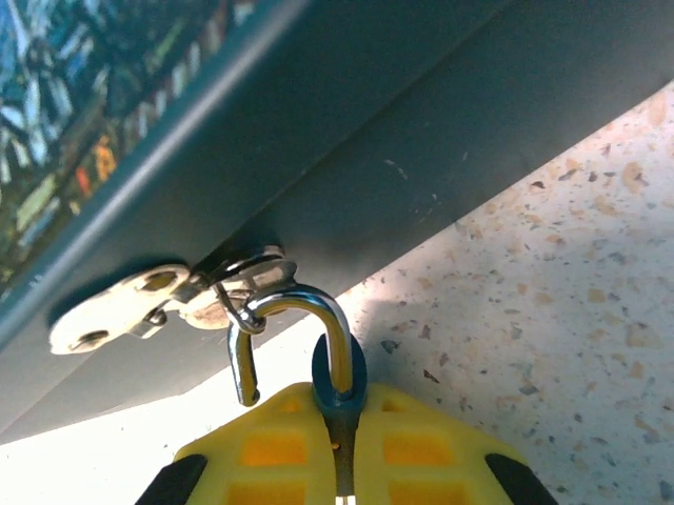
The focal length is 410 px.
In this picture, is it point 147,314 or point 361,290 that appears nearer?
point 147,314

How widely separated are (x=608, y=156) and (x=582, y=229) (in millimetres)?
15

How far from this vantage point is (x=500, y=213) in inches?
3.51

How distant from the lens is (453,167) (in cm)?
7.1

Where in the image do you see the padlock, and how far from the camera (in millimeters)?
(339, 377), 76 millimeters

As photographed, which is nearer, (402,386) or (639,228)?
(639,228)

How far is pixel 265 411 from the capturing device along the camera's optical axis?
78 millimetres

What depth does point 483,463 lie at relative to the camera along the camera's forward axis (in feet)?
0.20

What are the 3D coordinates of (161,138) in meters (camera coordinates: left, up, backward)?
(0.018, 0.012, -0.041)

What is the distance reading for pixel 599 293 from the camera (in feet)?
0.26

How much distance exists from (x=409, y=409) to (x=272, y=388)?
2.08 inches

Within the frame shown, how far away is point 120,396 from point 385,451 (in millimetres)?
73

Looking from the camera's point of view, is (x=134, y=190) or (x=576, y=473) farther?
(x=576, y=473)

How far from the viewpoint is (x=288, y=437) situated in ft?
0.23

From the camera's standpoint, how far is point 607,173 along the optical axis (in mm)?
79

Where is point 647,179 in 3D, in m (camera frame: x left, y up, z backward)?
(-0.058, 0.014, -0.076)

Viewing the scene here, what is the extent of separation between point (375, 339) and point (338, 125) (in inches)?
2.62

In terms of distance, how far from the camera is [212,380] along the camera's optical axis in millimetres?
131
